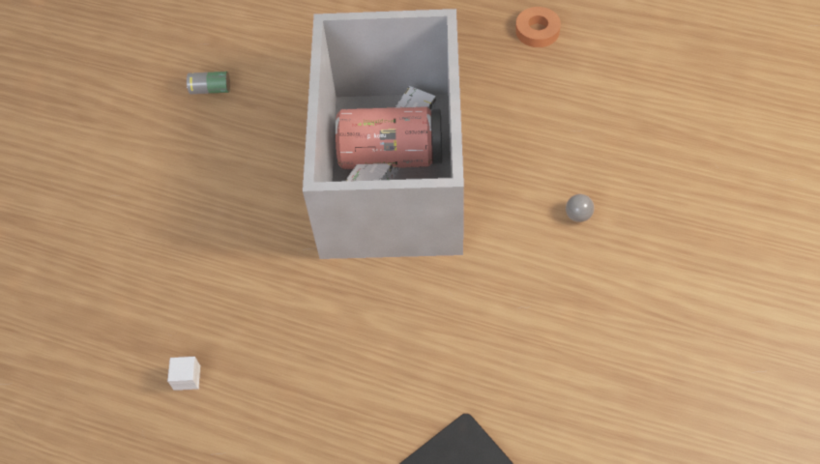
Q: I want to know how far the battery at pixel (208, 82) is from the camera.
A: Around 1.46 m.
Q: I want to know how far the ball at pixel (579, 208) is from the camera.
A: Around 1.31 m.
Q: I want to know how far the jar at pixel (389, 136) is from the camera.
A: Around 1.33 m.
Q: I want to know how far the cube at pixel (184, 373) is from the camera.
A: Around 1.21 m.
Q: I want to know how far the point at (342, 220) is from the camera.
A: Around 1.24 m.
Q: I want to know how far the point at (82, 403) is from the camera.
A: Around 1.23 m.
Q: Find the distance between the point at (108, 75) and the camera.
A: Around 1.52 m.
